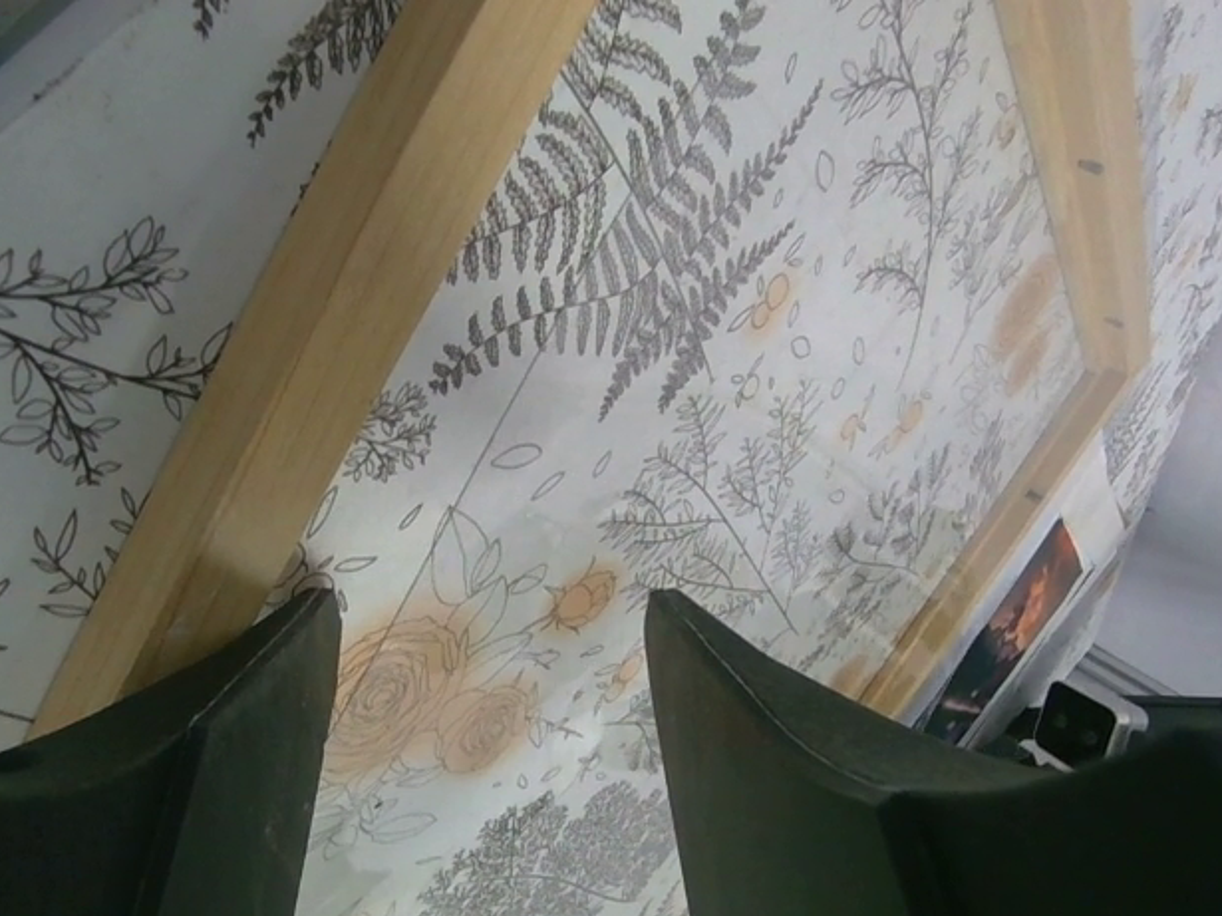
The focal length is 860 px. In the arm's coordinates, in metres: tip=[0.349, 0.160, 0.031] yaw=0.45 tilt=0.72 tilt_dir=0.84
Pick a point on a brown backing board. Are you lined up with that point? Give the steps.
Brown backing board: at (473, 54)
Going straight down, the gripper lands at: (435, 540)
Gap right in the image ≈ 0.005 m
Gap up in the image ≈ 0.083 m
Image right, in the arm's axes = (cos(yaw), sin(yaw)) = (cos(0.45), sin(0.45)) = (0.900, 0.435)
Image up, in the arm's axes = (-sin(yaw), cos(yaw)) = (-0.435, 0.900)
Move = gap right * image right + gap up * image up = 0.005 * (0.900, 0.435) + 0.083 * (-0.435, 0.900) = (-0.032, 0.077) m
Target = tip + move = (0.349, 0.160) + (-0.032, 0.077) = (0.317, 0.237) m
Distance to move = sqrt((-0.032)^2 + 0.077^2) = 0.083 m
Lined up (within 0.02 m)? 0.083 >= 0.02, so no
